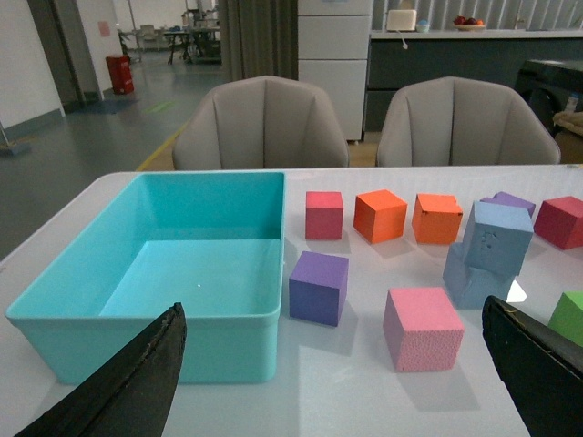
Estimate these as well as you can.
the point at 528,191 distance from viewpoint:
746 mm
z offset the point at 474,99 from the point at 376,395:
662 mm
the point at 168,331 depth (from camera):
88 mm
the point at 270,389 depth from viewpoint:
359 mm
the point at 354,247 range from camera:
577 mm
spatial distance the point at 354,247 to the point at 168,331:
506 mm
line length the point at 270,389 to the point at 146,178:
382 mm
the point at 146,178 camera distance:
575 mm
